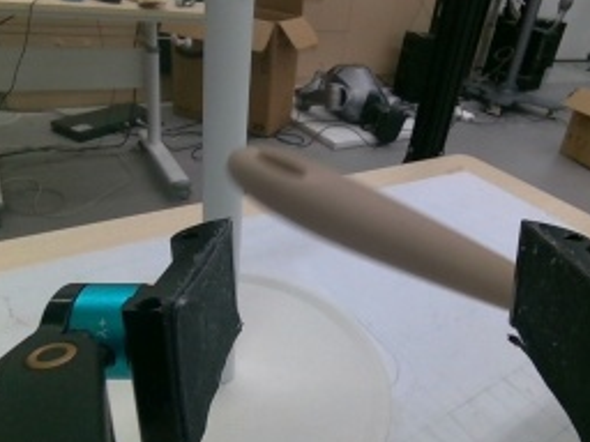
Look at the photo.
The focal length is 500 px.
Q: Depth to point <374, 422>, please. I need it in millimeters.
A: 283
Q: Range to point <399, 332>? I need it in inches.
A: 14.4
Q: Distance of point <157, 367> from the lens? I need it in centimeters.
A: 7.3
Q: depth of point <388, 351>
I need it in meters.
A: 0.349
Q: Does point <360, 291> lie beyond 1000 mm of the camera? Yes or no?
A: no
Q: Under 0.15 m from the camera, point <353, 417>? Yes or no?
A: no
